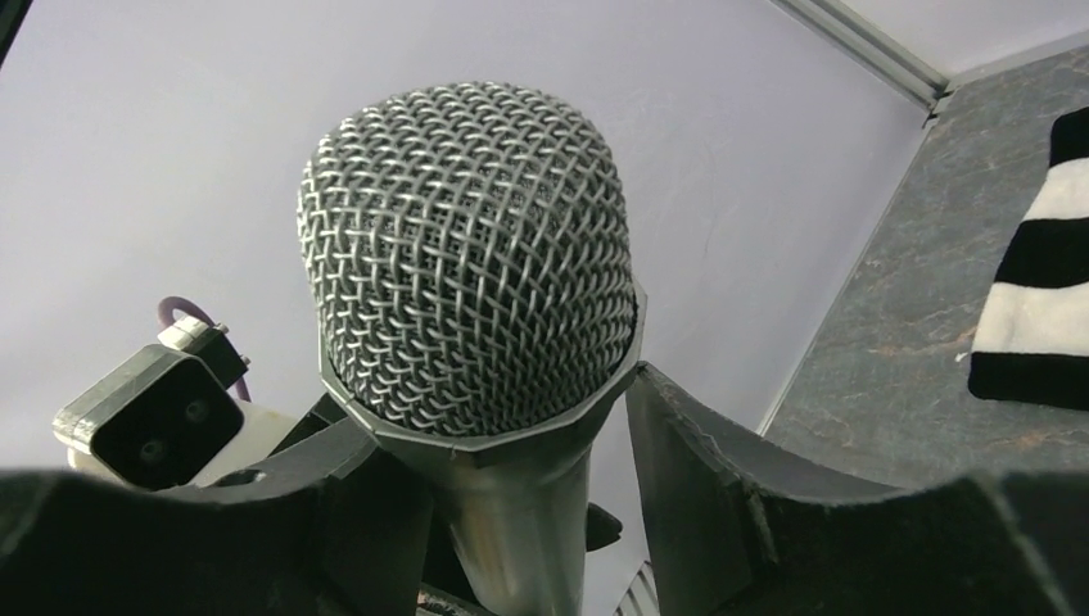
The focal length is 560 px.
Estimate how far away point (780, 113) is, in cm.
69.2
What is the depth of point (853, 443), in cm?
53.1
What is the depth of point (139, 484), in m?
0.184
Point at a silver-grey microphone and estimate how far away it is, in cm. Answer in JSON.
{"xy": [462, 218], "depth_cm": 5.8}
